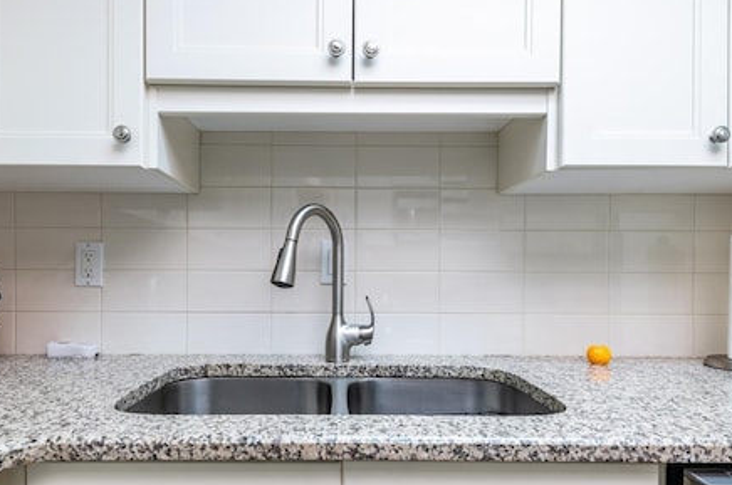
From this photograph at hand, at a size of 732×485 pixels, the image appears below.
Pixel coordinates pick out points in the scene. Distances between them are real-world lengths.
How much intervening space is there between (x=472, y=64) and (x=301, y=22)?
35cm

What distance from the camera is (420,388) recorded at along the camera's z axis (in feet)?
4.30

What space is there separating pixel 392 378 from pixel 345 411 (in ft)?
0.47

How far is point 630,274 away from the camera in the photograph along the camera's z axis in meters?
1.48

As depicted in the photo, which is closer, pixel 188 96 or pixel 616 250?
pixel 188 96

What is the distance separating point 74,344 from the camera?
132 centimetres

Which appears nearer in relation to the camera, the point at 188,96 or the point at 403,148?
the point at 188,96

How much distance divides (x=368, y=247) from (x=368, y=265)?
0.05 m

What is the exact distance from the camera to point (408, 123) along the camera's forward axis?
1.25 metres

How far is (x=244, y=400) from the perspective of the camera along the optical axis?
128 centimetres

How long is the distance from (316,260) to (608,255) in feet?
2.62

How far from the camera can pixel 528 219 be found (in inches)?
57.9

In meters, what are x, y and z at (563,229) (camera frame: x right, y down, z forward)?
(0.54, -0.03, 1.48)

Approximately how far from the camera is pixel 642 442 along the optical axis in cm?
75

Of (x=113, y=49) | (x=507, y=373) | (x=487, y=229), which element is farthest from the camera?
(x=487, y=229)

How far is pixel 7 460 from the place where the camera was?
0.67 meters

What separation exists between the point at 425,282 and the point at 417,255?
8 centimetres

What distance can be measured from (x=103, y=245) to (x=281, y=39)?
0.74 meters

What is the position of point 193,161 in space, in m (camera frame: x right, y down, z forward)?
(-0.45, -0.21, 1.36)

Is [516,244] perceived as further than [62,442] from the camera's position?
Yes

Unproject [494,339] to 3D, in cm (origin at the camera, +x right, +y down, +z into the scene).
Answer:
(35, 27, 145)

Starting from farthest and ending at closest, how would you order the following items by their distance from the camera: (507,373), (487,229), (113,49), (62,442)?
(487,229)
(507,373)
(113,49)
(62,442)

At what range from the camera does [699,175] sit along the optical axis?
1.23 metres
